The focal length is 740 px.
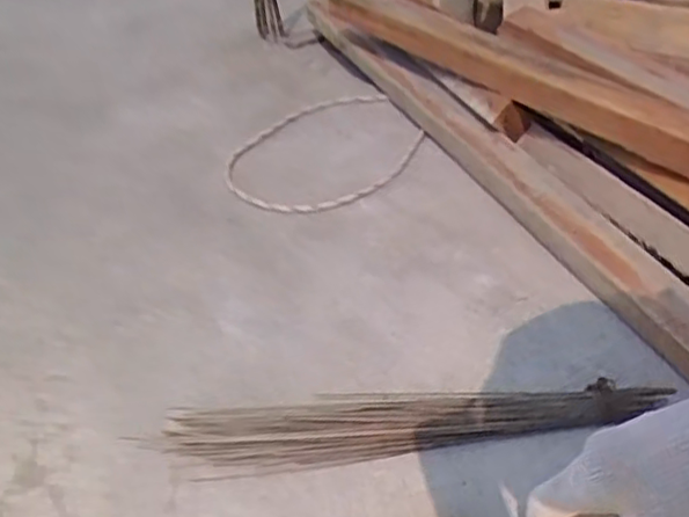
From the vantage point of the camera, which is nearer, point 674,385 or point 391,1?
point 674,385

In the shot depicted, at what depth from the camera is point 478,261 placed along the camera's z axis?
79.0cm

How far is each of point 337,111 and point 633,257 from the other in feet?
1.603

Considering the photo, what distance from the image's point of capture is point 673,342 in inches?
25.88

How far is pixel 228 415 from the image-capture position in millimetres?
616

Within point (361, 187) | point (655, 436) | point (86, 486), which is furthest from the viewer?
point (361, 187)

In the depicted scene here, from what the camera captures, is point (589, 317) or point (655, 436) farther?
point (589, 317)

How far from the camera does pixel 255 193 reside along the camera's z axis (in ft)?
2.971

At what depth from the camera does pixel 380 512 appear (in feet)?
1.860

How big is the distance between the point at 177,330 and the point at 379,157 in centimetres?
39.1

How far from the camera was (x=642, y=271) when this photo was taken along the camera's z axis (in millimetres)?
699

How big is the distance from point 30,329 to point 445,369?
41.3cm

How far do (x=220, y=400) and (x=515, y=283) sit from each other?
1.060 ft

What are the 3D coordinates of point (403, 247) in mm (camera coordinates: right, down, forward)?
(66, -12, 817)

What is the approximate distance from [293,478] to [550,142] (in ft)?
1.725

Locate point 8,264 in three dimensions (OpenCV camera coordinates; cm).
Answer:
(-37.8, 0.7, 83.3)

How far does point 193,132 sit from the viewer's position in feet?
3.409

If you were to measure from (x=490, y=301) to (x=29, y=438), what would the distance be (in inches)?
17.51

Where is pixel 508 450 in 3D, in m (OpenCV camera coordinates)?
(0.135, 0.157, 0.603)

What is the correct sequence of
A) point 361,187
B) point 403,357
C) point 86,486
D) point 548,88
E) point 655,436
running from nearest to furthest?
point 655,436
point 86,486
point 403,357
point 548,88
point 361,187

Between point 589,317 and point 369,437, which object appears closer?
point 369,437

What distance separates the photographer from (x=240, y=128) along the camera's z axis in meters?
1.044

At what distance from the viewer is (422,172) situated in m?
0.914
